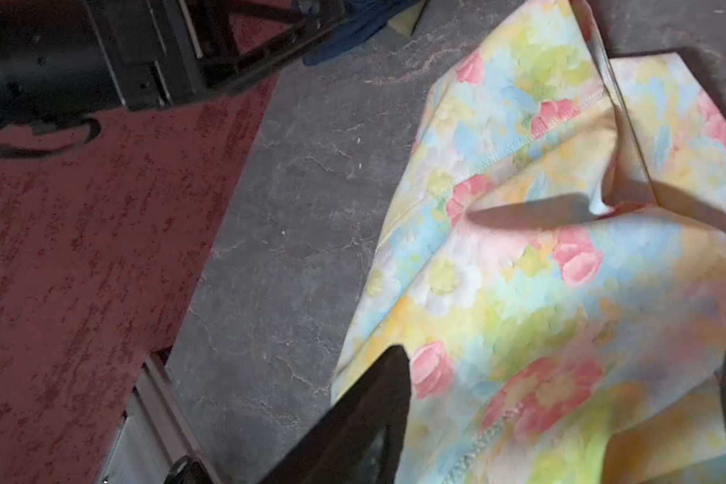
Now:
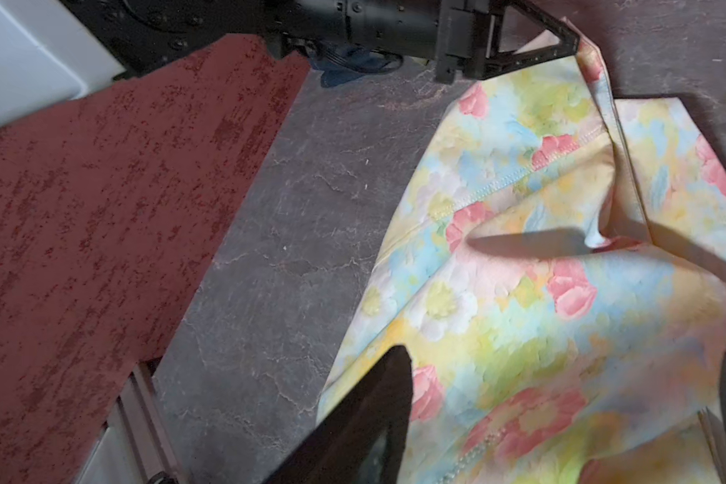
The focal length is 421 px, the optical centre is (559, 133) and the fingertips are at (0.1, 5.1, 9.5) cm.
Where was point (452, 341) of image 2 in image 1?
[459, 315]
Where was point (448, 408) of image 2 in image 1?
[460, 382]
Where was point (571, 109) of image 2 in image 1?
[570, 72]
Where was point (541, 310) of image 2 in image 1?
[547, 278]
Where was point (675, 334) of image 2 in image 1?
[687, 293]
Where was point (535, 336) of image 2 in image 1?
[543, 304]
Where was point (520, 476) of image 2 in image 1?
[543, 453]
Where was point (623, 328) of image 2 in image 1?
[633, 291]
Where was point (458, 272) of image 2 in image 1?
[460, 246]
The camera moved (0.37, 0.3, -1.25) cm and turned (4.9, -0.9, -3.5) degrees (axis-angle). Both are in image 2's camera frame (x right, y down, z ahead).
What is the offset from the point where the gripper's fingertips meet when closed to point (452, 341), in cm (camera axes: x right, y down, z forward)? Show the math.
Same point in image 1: (459, 315)
Lens distortion: small, but non-square pixels can throw off triangulation
Depth by eye ~ 25.5 cm
Right of the camera ~ -6.5 cm
Down from the camera ~ 11.8 cm
From the fingertips = (right, down, depth) - fingertips = (-6.5, 11.8, 25.5) - (0.1, 5.1, 9.5) = (-6.6, 6.7, 16.0) cm
Would closing now pinch that exact spot? no
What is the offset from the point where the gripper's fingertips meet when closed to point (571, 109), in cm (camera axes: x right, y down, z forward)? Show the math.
Same point in image 1: (570, 72)
Lens distortion: small
Without the rotation = (570, 72) rotated by (-4.9, 0.9, 3.5) degrees = (579, 109)
Parallax in x = 579 - 571 = 8 px, too small to triangulate
Depth by eye ~ 33.0 cm
Right of the camera ~ 1.0 cm
Down from the camera ~ -1.7 cm
From the fingertips = (right, down, depth) - fingertips = (1.0, -1.7, 33.0) - (0.1, 5.1, 9.5) = (0.9, -6.8, 23.5) cm
Would closing now pinch that exact spot? no
